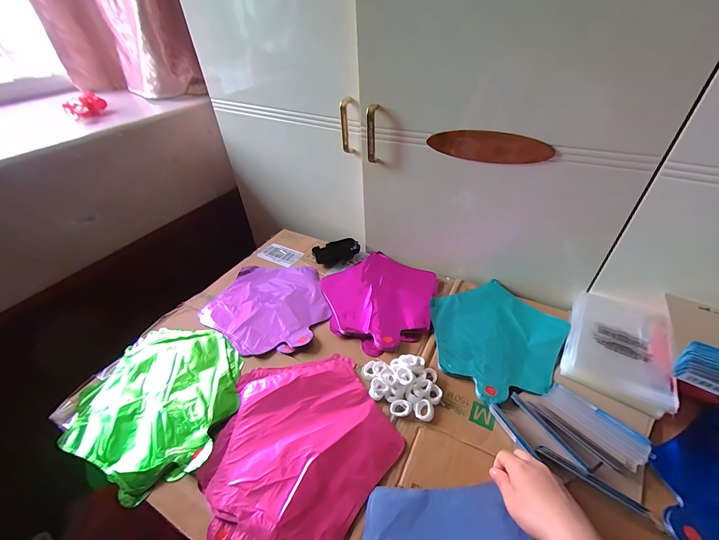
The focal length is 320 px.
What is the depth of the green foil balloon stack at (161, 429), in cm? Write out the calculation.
Edges: (90, 464), (227, 339)
Actual span ≈ 28.3 cm
Span in pixels = √((227 − 90)² + (464 − 339)²) = 185 px
Depth = focal length × actual span / span in pixels = 320 × 28.3 / 185 = 49.0 cm
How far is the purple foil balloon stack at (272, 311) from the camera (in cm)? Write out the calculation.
Edges: (198, 313), (331, 313)
Actual span ≈ 26.2 cm
Span in pixels = 331 − 198 = 133 px
Depth = focal length × actual span / span in pixels = 320 × 26.2 / 133 = 63.0 cm
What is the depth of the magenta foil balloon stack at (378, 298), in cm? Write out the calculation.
Edges: (319, 284), (439, 284)
Actual span ≈ 23.9 cm
Span in pixels = 439 − 319 = 120 px
Depth = focal length × actual span / span in pixels = 320 × 23.9 / 120 = 63.7 cm
